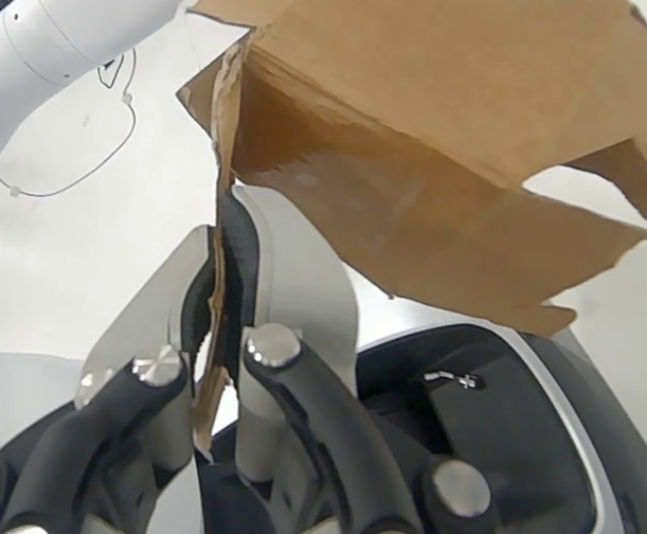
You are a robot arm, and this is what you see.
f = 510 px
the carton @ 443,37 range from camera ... 133 mm
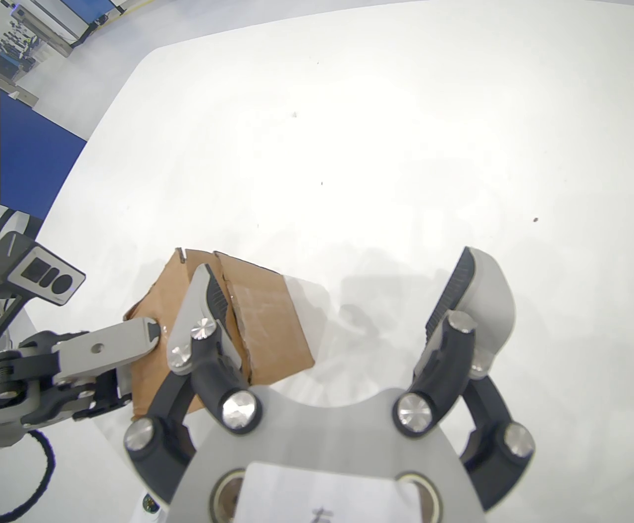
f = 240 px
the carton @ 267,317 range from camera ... 157 mm
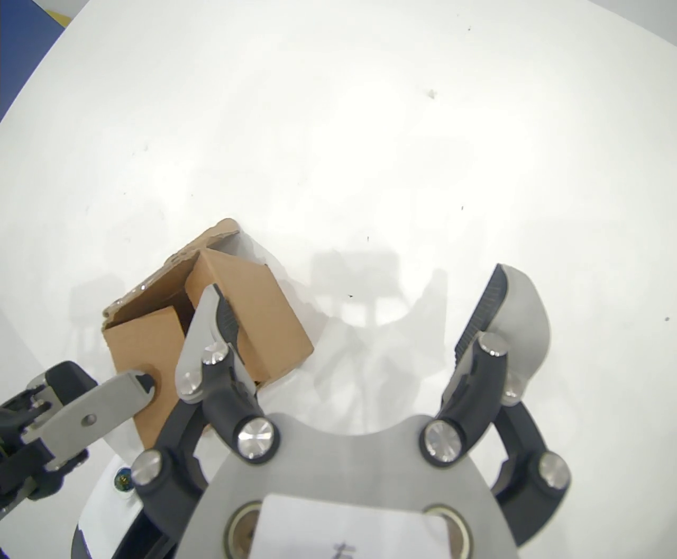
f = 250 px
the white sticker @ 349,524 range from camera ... 44 mm
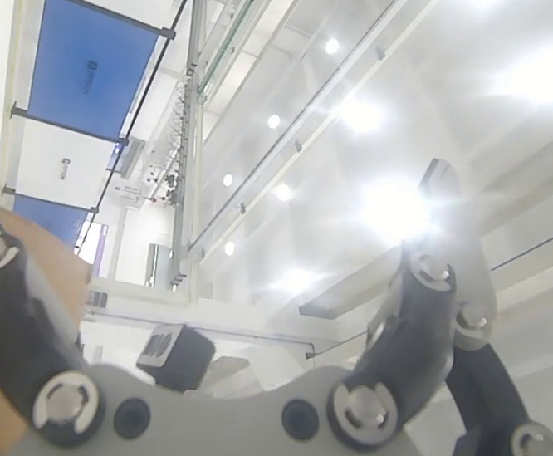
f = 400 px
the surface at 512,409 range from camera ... 89 mm
